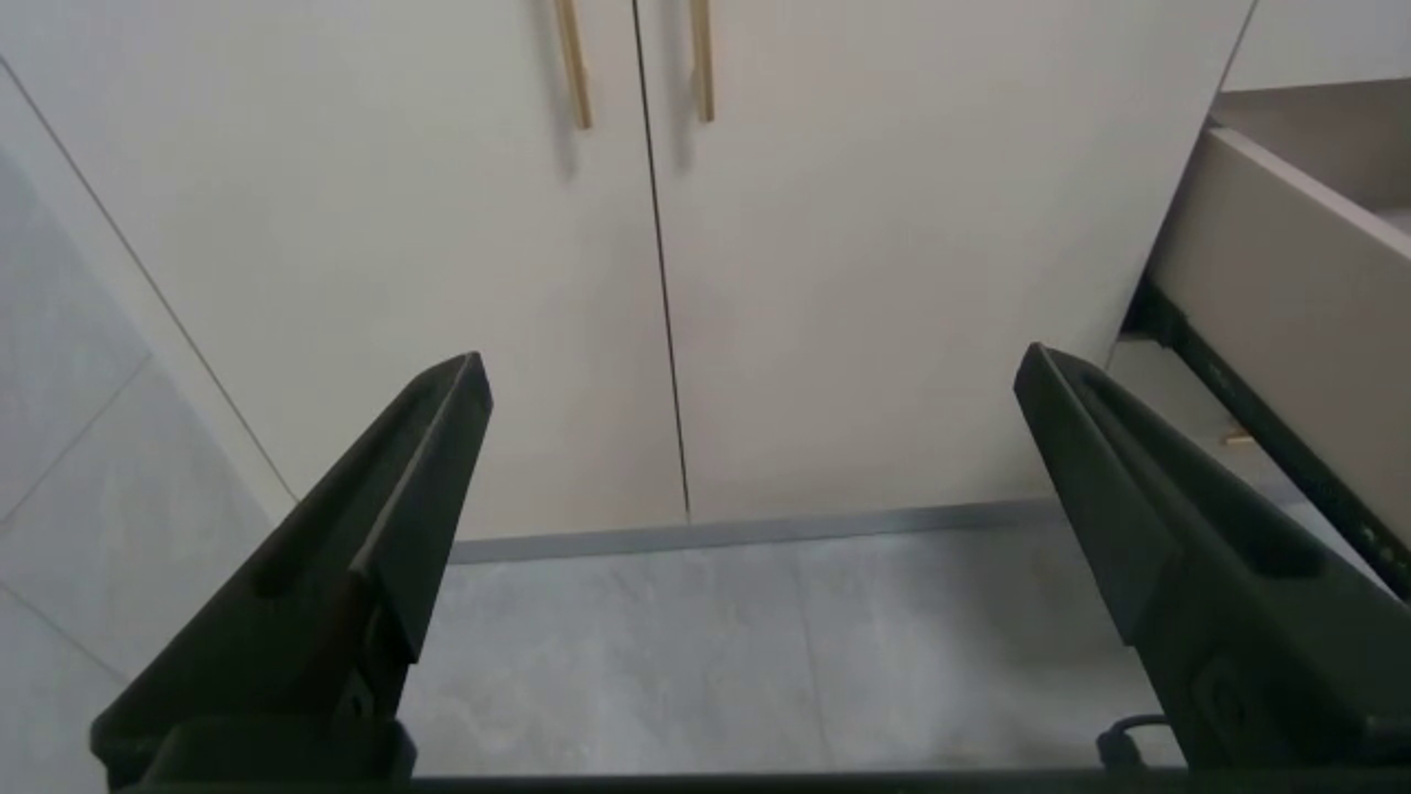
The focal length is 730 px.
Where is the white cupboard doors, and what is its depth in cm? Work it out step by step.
Location: (882, 223)
Opposite edges: (666, 260), (1145, 260)
Span in the image = 1145 − 666 = 479 px
Physical span ≈ 40.0 cm
Depth = focal length × physical span ÷ span in the image = 730 × 40.0 ÷ 479 = 61.0 cm
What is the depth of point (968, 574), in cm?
85.2
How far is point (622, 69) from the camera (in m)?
0.471
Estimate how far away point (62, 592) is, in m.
0.510
